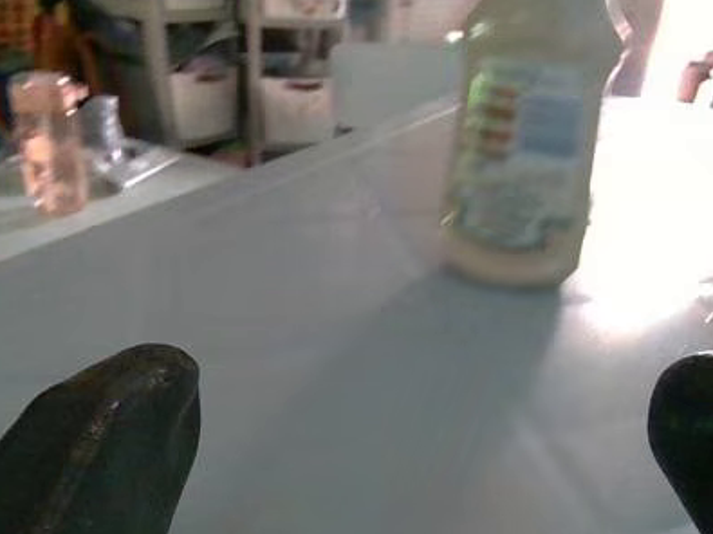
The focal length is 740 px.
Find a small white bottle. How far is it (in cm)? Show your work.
Location: (544, 44)
Opposite edges: (466, 85), (600, 102)
Size in pixels = √((600 − 466)² + (102 − 85)²) = 135 px
Real size ≈ 4.9 cm
Distance from the camera = focal length × real size / size in pixels = 740 × 4.9 / 135 = 26.9 cm
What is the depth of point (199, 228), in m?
0.33
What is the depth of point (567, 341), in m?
0.26
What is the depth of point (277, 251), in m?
0.31
